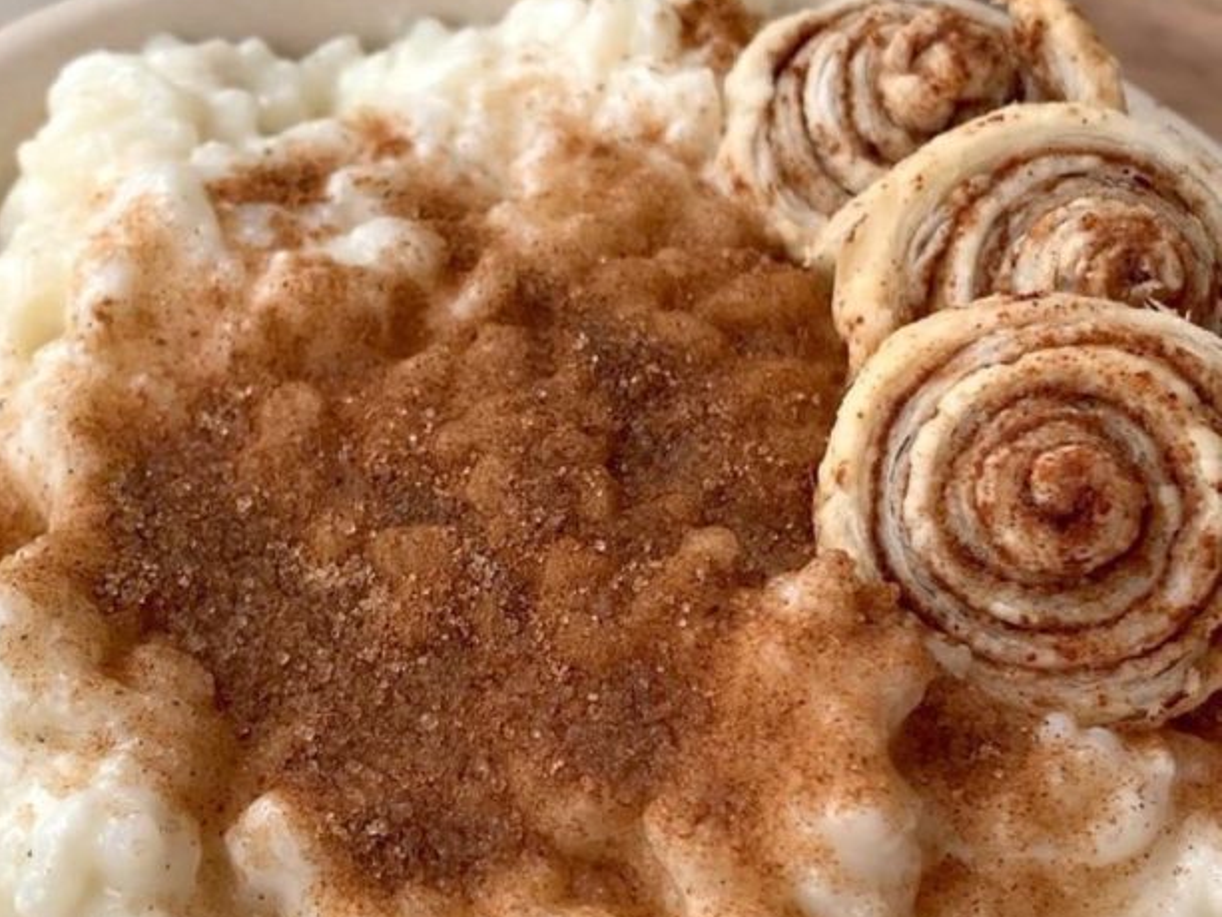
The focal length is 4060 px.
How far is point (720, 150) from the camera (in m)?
0.458
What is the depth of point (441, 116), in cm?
46.5
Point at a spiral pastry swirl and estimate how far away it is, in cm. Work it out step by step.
Location: (892, 88)
Endpoints: (724, 150), (1079, 20)
Size in the image = sqrt((1079 - 724)**2 + (150 - 20)**2) = 378 px
True size ~ 4.2 cm
Distance = focal length * true size / size in the image = 4060 * 4.2 / 378 = 45.1 cm
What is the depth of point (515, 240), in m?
0.453
